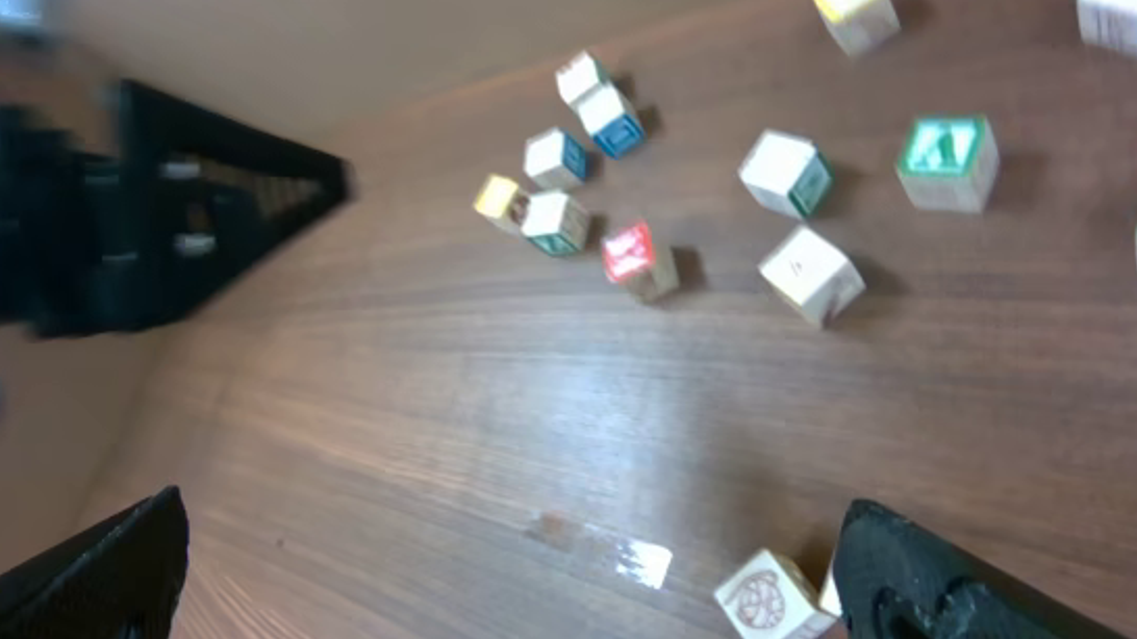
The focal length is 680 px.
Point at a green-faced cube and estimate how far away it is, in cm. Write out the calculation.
Pixel: (950, 152)
Opposite edges: (948, 117), (948, 209)
Size in pixels = 209 - 117 = 92 px
Real size: about 4.1 cm
Depth = focal length * real size / size in pixels = 680 * 4.1 / 92 = 30.3 cm
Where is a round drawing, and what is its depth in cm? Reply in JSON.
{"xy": [761, 606], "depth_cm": 26.6}
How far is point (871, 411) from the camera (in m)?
0.299
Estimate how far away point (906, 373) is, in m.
0.296
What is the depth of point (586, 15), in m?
0.542
